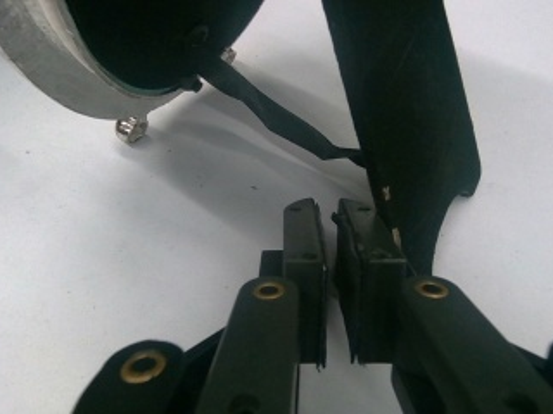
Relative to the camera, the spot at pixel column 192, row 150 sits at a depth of 5.9 inches.
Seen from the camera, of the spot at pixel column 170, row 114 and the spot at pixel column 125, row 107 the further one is the spot at pixel column 170, row 114.
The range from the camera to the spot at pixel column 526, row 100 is 6.6 inches.
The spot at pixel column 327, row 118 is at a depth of 6.3 inches.
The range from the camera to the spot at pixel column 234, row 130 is 6.2 inches.
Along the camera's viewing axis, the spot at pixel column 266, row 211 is 5.3 inches out.
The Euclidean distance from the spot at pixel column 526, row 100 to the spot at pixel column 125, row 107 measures 6.7 inches.
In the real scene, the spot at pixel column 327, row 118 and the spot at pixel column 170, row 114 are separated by 2.7 inches, point to point.
